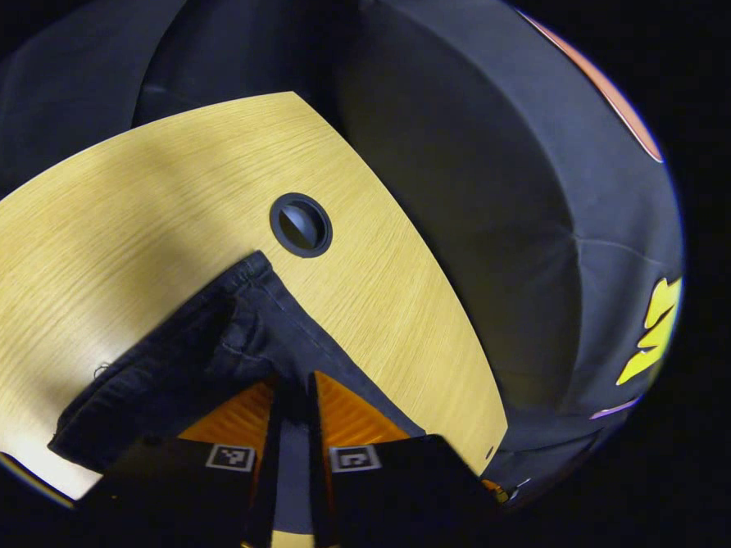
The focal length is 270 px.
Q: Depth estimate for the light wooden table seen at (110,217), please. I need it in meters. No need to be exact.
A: That's 0.09 m.
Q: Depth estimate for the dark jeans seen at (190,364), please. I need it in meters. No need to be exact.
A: That's 0.10 m.
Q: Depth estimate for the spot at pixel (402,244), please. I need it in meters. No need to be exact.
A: That's 0.29 m.
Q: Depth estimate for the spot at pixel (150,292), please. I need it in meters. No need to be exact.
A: That's 0.10 m.
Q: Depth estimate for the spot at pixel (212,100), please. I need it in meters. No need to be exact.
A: That's 0.26 m.
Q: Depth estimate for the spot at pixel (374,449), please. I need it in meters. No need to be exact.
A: That's 0.07 m.
